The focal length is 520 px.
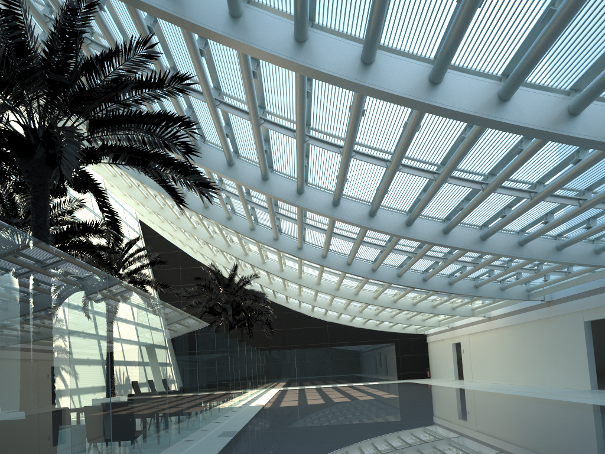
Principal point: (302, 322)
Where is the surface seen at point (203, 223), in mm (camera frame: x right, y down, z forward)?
(-4393, -4426, 22868)

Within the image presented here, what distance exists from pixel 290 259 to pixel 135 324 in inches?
587

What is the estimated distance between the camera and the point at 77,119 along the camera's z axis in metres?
6.86

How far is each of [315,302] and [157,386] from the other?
2279cm

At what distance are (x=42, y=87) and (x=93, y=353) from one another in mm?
3566

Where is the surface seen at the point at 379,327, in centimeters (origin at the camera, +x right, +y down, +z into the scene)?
(556, 35, 3718)

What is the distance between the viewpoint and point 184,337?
36.3ft

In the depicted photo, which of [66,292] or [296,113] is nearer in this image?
[66,292]

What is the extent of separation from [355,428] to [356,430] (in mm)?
214

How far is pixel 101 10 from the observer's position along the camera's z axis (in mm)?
8838

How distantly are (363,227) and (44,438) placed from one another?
986 cm

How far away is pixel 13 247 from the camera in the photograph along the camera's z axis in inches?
177

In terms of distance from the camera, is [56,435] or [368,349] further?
[368,349]

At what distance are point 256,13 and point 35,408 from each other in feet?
19.0

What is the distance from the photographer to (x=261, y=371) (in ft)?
107

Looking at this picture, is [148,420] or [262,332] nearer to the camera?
[148,420]

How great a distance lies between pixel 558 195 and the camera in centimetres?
1001

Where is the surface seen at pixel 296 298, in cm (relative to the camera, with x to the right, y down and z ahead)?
(-34, -146, 3120)

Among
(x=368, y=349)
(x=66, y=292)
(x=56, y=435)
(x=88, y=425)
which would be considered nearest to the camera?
(x=56, y=435)

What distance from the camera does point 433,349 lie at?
119 feet

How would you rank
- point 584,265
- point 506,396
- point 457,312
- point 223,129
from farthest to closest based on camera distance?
1. point 457,312
2. point 506,396
3. point 584,265
4. point 223,129

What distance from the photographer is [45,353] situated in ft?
16.3

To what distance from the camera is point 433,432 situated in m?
9.47
